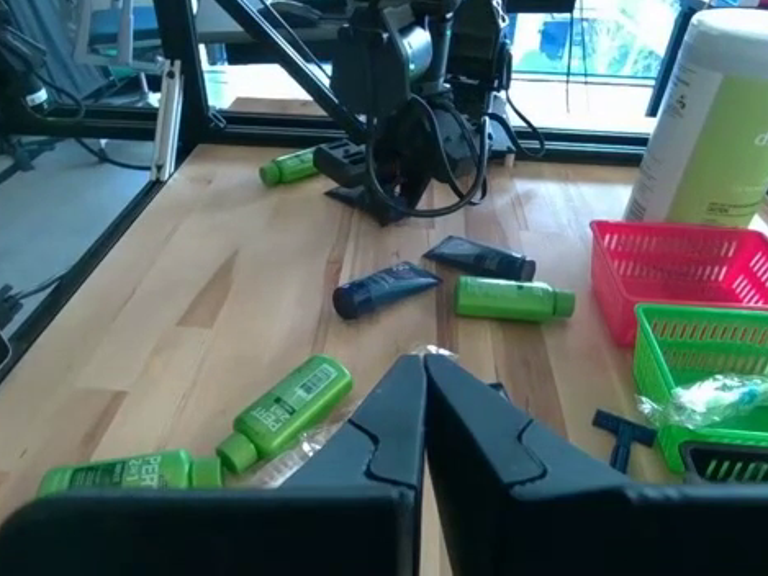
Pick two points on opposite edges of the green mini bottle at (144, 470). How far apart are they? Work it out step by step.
Actual size: about 9.7 cm
Opposite edges: (45, 475), (220, 467)
Apparent size = sqrt((220 - 45)^2 + (475 - 467)^2) = 175 px
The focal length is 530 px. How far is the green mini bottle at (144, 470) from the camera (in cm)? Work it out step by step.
Depth = focal length * actual size / apparent size = 530 * 9.7 / 175 = 29.4 cm
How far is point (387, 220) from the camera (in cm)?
55.9
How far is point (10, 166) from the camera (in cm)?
235.3
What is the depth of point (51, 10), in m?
2.42
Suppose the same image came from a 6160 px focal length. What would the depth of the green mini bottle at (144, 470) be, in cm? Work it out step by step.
Depth = focal length * actual size / apparent size = 6160 * 9.7 / 175 = 341.4 cm
